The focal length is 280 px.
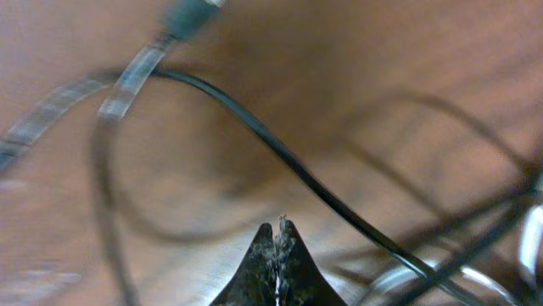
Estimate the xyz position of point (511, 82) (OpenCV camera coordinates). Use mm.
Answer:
(111, -32, 125)

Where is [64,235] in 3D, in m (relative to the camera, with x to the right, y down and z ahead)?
(-0.102, 0.042, 0.137)

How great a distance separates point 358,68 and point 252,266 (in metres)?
0.101

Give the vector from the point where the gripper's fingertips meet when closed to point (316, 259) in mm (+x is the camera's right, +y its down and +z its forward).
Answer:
(23, 17, 37)

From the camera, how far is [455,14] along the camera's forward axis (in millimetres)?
125

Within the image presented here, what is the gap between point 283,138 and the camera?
0.130 meters

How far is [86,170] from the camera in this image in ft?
0.442

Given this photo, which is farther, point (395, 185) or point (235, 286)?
point (395, 185)

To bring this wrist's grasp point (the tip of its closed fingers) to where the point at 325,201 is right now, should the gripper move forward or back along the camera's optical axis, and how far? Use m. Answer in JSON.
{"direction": "forward", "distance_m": 0.036}

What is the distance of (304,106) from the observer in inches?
5.09

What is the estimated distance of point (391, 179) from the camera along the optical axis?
12.9 centimetres

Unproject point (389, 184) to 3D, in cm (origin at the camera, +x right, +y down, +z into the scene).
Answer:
(5.7, 1.5, 12.9)

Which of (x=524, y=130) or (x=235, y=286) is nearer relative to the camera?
(x=235, y=286)

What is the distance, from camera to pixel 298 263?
2.64 inches

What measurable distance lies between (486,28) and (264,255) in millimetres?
141

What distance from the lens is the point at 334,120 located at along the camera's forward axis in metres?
0.129

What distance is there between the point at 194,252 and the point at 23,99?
0.114 metres

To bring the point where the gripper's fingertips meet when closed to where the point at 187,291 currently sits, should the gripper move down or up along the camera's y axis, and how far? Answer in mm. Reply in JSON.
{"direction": "down", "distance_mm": 34}

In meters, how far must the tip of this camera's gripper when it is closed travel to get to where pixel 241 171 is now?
0.047

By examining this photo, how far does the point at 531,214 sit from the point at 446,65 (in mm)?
80

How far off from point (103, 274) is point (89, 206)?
0.034m

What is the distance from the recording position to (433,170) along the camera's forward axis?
12.8 centimetres

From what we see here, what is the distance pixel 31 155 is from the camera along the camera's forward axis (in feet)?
0.445

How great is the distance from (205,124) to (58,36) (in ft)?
0.277
